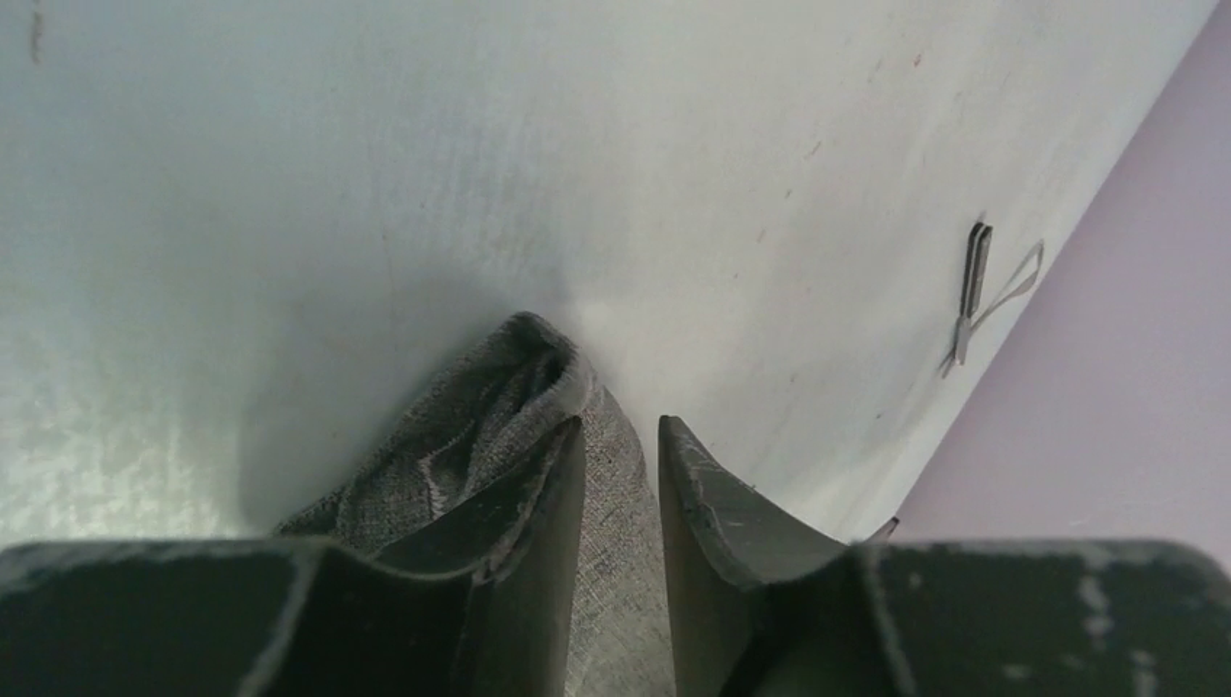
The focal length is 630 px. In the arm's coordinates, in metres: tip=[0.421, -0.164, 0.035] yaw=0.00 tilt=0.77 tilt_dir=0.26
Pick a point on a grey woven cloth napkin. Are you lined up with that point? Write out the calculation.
Grey woven cloth napkin: at (523, 384)
Where the gripper would land, going straight down: (578, 399)
Offset right in the image ≈ -0.013 m
Offset up in the image ≈ 0.012 m
Image right, in the arm's axes = (cos(yaw), sin(yaw)) = (cos(0.00), sin(0.00)) = (1.000, 0.000)
Image up, in the arm's axes = (-sin(yaw), cos(yaw)) = (0.000, 1.000)
Move = offset right × image right + offset up × image up = -0.013 × (1.000, 0.000) + 0.012 × (0.000, 1.000) = (-0.013, 0.012) m
Target = tip + move = (0.421, -0.164) + (-0.013, 0.012) = (0.408, -0.152) m
Length of the move = √((-0.013)² + 0.012²) = 0.018 m
Lined up (within 0.02 m)? 0.018 < 0.02, so yes
